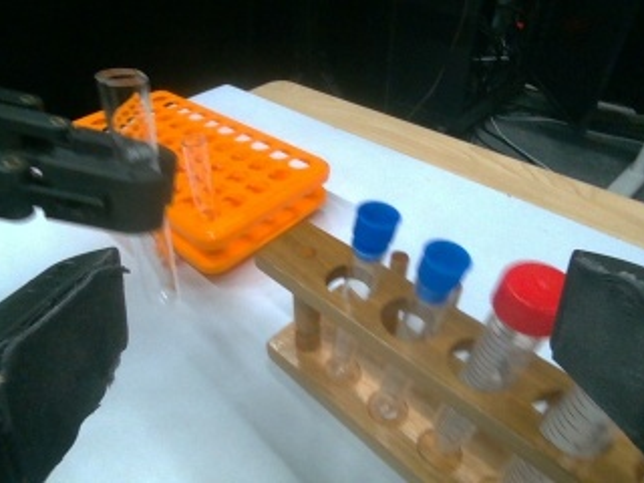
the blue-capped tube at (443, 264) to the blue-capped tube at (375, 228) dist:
2.6 cm.
